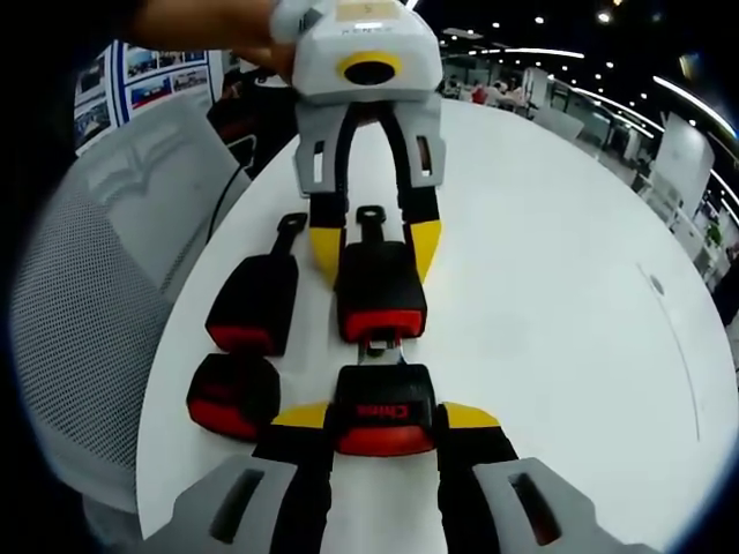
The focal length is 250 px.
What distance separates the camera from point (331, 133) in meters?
0.131

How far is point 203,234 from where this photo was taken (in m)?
0.260

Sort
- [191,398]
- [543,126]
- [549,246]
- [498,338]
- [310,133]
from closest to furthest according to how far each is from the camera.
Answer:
[191,398] < [310,133] < [498,338] < [549,246] < [543,126]

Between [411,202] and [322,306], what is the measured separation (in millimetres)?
97

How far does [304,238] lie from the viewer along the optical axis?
0.226 m

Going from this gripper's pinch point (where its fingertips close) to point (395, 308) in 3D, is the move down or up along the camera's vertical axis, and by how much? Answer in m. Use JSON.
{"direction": "up", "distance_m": 0.049}

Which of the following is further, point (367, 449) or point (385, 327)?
point (385, 327)

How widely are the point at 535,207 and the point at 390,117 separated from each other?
10.23 inches

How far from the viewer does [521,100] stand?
10.395ft

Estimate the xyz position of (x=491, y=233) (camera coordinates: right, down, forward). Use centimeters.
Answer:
(12.0, -5.5, 23.5)

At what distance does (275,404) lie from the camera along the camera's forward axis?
11.8 cm

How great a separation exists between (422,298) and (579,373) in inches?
5.65

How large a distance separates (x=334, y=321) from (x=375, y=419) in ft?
0.272

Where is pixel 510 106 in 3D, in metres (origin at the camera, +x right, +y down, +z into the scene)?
(2.663, -3.572, 3.344)

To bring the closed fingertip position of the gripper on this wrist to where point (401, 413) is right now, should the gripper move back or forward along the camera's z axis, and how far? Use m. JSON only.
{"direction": "back", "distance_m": 0.024}

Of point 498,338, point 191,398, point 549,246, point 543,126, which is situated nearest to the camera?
point 191,398

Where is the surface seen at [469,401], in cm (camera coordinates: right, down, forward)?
(5.6, 7.0, 13.0)

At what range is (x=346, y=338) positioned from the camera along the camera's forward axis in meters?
0.151

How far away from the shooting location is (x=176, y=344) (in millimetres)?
149

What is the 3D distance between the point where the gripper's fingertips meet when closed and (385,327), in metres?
0.042

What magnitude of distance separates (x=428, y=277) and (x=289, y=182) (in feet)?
0.807

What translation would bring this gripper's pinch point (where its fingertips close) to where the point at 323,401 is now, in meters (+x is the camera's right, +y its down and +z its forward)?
(-0.036, 0.006, 0.006)

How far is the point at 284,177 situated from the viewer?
325 millimetres

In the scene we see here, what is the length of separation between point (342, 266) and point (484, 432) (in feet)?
0.434

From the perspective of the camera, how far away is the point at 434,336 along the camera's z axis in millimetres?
161

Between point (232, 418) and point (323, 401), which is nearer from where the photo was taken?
point (232, 418)

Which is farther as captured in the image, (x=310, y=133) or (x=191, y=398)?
(x=310, y=133)
